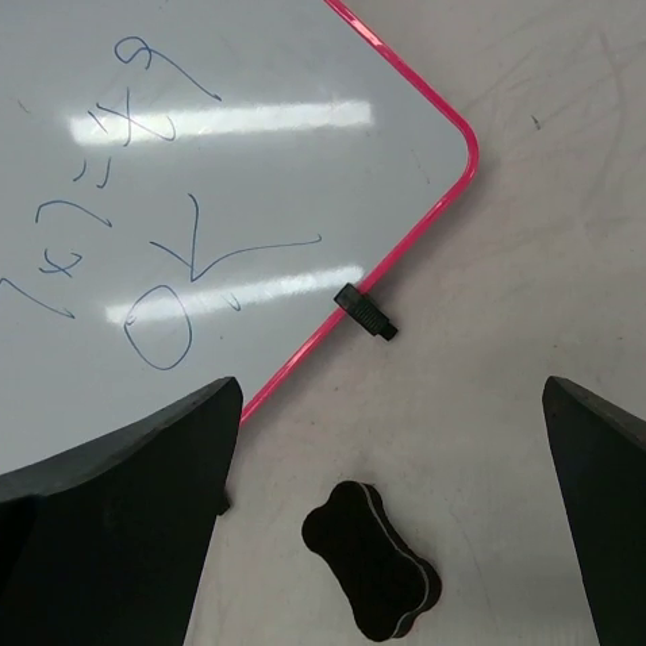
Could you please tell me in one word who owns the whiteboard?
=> Unknown
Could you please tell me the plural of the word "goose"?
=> It is "geese".
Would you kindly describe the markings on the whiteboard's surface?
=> It has handwritten, math-like symbols in thin blue lines, including an oval and a tick-like stroke.
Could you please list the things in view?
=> I can see a whiteboard with a pinkish-red edge, a black bone-shaped block, a small dark clip-like piece on the board's edge, a pale surface and dark gripper fingers.
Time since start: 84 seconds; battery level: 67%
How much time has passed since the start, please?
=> 84 seconds
